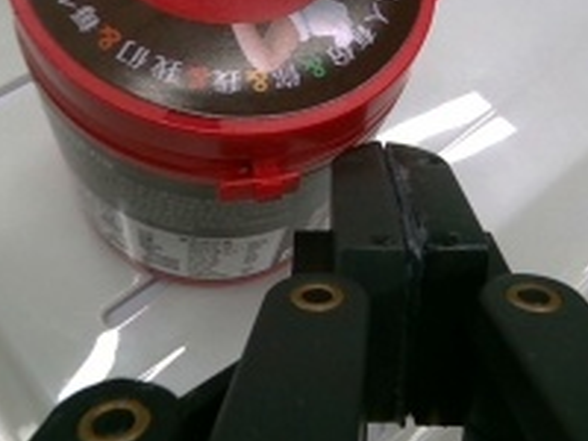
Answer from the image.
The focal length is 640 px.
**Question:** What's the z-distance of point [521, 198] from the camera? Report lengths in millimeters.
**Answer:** 173 mm

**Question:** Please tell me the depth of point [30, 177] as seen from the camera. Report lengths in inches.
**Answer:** 6.2 in

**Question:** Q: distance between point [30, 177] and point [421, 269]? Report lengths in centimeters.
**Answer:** 11.2 cm

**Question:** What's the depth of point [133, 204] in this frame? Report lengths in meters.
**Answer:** 0.115 m

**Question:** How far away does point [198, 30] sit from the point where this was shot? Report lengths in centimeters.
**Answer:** 9.6 cm

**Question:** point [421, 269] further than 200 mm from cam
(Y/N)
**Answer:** N

